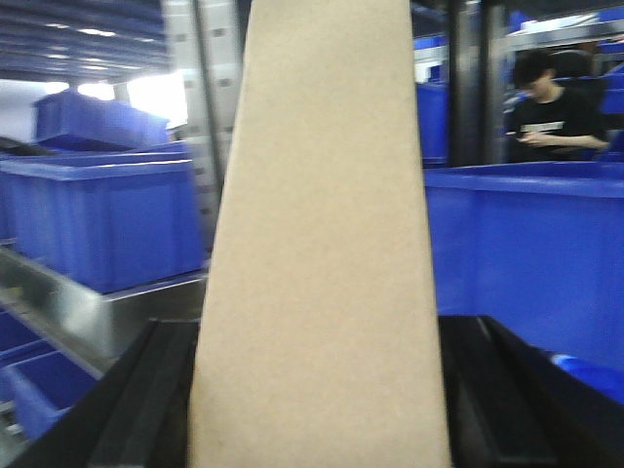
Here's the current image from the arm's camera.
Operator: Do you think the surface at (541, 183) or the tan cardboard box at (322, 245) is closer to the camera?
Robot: the tan cardboard box at (322, 245)
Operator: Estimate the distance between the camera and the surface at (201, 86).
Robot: about 62.2 cm
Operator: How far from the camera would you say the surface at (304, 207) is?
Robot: about 9.4 cm
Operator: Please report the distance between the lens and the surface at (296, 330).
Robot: about 8.8 cm
